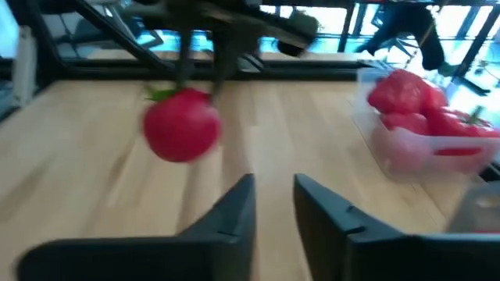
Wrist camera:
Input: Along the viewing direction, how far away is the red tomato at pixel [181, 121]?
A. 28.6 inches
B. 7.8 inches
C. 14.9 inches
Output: B.
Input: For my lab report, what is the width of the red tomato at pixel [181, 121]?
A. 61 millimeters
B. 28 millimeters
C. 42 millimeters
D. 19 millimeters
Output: A.
